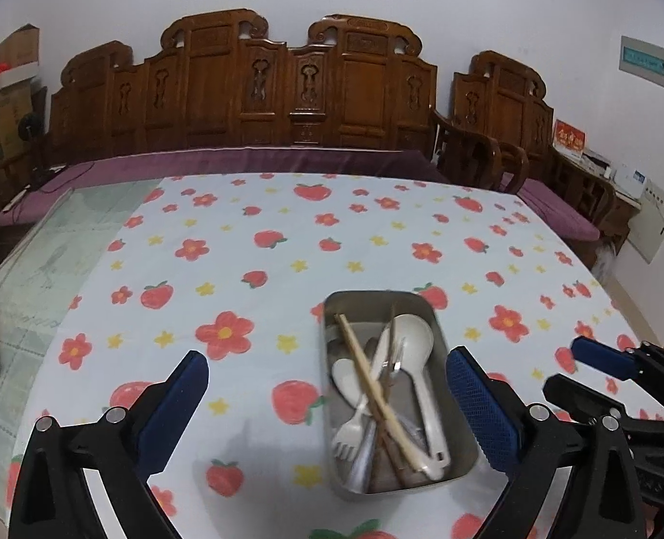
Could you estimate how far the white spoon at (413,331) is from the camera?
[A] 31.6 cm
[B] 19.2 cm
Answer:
A
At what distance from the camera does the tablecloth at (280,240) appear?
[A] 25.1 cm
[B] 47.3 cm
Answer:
B
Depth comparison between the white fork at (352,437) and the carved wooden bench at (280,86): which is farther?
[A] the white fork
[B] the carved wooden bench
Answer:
B
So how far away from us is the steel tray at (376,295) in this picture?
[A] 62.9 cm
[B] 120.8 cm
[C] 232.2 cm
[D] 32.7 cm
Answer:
D
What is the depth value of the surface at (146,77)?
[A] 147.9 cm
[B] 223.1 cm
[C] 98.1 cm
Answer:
C
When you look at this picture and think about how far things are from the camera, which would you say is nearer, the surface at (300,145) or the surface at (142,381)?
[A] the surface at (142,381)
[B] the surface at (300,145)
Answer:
A
